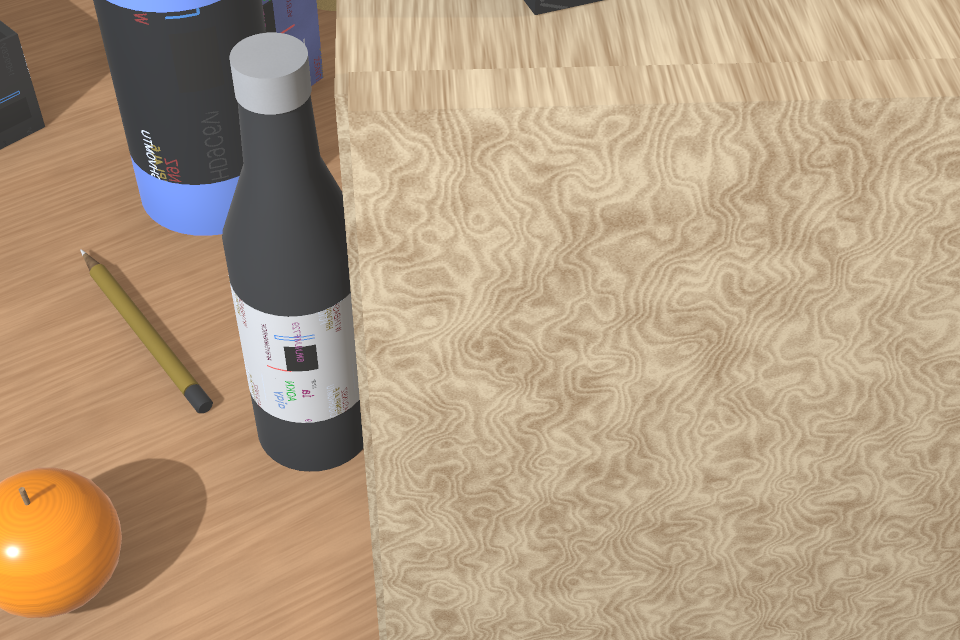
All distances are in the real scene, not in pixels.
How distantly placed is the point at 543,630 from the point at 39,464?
28.3 cm

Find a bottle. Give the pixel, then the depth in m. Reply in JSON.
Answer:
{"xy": [290, 265], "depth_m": 0.532}

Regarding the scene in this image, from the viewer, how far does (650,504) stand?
44.8 cm

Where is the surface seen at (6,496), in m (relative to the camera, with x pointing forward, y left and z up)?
(0.551, 0.206, -0.077)

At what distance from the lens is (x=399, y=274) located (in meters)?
0.355

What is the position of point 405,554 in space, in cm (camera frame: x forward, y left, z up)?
(46.2, 2.7, -8.6)

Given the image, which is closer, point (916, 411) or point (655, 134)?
point (655, 134)

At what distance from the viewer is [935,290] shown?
374mm

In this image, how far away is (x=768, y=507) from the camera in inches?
17.87

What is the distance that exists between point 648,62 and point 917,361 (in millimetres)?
142

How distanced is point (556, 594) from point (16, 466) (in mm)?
302

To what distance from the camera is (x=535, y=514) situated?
1.470ft

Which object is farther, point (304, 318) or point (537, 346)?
point (304, 318)

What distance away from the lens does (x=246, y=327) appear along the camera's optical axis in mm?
571

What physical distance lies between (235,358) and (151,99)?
14.7cm

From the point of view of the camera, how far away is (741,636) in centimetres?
52.4

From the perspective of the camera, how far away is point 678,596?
1.629 ft
